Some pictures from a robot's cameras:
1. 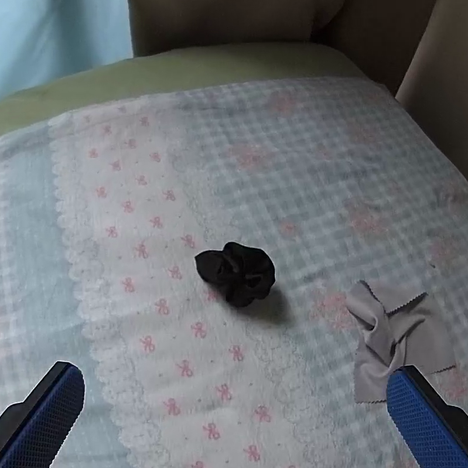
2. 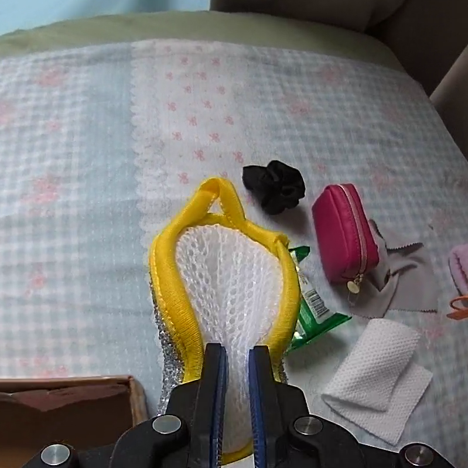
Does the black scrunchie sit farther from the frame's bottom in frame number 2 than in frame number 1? Yes
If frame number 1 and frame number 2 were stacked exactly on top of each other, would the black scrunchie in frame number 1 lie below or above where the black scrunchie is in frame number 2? Below
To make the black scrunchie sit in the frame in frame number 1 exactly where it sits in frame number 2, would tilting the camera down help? Yes
